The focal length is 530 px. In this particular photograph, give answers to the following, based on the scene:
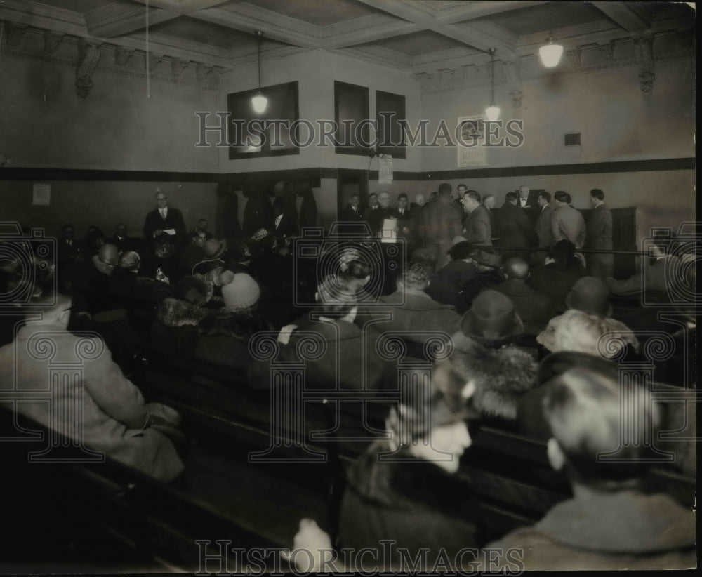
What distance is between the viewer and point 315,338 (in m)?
3.25

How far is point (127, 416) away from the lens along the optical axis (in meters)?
2.79

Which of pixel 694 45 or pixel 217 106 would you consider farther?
pixel 217 106

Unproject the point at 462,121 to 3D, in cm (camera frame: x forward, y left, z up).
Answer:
(786, -166, 248)

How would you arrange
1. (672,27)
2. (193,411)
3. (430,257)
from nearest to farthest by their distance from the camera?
(193,411) < (430,257) < (672,27)

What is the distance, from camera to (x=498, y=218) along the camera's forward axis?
816cm

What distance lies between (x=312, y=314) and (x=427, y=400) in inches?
34.7

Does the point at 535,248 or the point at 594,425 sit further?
the point at 535,248

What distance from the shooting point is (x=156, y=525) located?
2.46 m

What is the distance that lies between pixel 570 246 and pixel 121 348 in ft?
16.7

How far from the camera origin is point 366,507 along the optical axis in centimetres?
215

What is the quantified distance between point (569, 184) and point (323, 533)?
7878mm

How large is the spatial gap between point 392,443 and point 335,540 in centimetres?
65

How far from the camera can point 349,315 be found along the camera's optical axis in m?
3.35

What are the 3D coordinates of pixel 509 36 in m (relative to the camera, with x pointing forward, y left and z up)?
(7.96, -2.38, 3.79)

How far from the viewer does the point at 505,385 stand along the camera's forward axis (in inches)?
105

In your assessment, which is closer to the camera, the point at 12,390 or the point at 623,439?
the point at 623,439

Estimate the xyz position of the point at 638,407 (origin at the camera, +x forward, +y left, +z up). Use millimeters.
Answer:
(2721, -1476, -611)

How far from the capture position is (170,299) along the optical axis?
12.8ft

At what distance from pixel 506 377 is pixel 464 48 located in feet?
23.9

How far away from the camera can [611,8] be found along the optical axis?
6.53m

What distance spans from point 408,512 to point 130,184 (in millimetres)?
7778

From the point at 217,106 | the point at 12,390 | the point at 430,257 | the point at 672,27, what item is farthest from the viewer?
the point at 217,106
